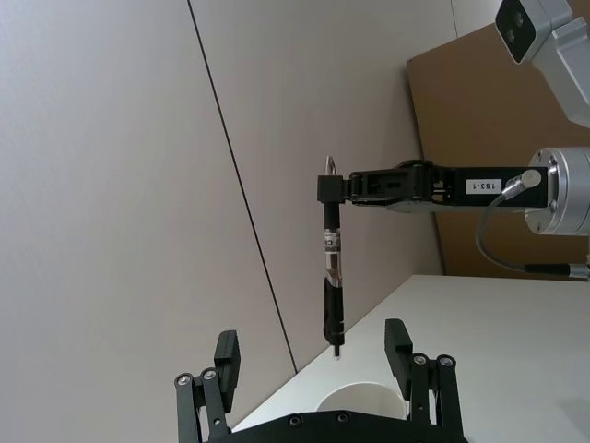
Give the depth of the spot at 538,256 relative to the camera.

79.5cm.

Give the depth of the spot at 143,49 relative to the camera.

44.9cm.

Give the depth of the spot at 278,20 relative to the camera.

61.4cm.

